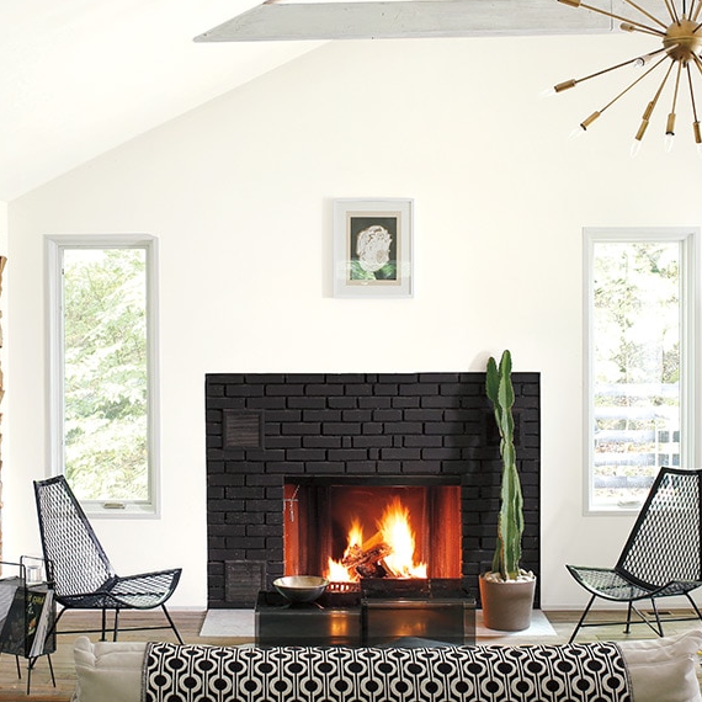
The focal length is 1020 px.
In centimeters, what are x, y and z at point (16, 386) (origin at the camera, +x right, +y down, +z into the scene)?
(-184, 19, 564)

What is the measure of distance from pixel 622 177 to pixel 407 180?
118 centimetres

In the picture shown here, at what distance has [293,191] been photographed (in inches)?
221

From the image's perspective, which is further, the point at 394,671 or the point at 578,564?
the point at 578,564

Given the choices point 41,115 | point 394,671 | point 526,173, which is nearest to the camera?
point 394,671

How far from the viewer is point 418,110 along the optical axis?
5.60m

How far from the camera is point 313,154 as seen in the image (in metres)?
5.61

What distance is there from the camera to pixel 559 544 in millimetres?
5659

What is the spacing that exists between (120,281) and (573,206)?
2.55 m

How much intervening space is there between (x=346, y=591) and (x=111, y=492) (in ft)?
5.34

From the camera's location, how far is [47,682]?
4.45 metres

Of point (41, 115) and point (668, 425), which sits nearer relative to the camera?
point (41, 115)

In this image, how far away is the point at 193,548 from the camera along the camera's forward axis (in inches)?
223

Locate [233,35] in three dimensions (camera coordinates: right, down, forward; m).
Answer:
(-0.52, -1.41, 4.58)

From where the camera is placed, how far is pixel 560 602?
5.68 metres

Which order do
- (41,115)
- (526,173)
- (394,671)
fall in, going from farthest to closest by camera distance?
(526,173) → (41,115) → (394,671)

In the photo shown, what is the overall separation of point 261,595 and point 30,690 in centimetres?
107

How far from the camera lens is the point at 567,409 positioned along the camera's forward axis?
5648mm

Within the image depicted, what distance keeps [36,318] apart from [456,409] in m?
2.37

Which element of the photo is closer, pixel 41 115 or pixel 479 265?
pixel 41 115

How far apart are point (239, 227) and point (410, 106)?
3.76ft

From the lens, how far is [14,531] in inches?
223

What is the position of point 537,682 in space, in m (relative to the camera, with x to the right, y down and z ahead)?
(0.39, 0.70, 2.15)
